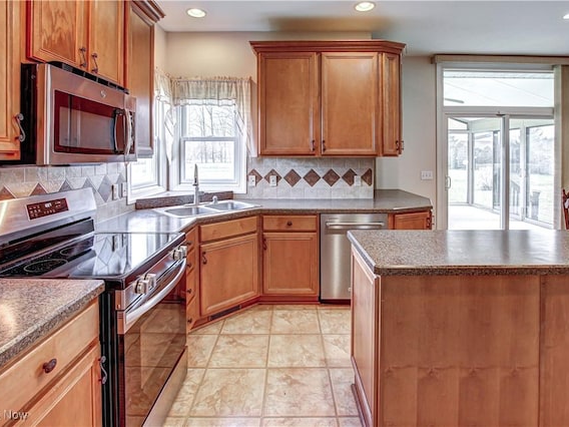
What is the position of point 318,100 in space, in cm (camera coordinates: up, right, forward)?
(102, 30, 388)

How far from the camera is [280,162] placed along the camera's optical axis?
4290 millimetres

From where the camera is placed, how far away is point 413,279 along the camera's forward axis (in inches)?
64.0

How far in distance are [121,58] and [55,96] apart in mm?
782

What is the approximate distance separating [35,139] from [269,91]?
2591 millimetres

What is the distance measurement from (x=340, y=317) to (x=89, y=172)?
2.13m

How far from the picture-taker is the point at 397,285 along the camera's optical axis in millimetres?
1629

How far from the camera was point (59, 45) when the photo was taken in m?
1.69

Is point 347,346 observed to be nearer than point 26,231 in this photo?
No

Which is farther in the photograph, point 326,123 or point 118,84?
point 326,123

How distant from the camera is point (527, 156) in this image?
17.4 ft

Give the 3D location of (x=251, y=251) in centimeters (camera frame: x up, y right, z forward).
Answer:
(-31, -27, 357)

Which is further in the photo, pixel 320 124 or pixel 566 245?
pixel 320 124

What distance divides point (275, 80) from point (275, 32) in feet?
2.09

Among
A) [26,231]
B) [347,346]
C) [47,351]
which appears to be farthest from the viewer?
[347,346]

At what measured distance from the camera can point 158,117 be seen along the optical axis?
13.0 feet

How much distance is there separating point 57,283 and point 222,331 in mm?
1932

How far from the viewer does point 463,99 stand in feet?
16.8

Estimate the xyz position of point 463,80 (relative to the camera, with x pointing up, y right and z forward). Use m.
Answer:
(1.60, 2.15, 5.14)

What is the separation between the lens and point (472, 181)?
5.27m

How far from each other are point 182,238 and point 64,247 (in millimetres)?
571

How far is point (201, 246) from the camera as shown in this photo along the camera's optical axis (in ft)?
10.3

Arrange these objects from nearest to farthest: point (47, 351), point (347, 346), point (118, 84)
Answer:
point (47, 351)
point (118, 84)
point (347, 346)
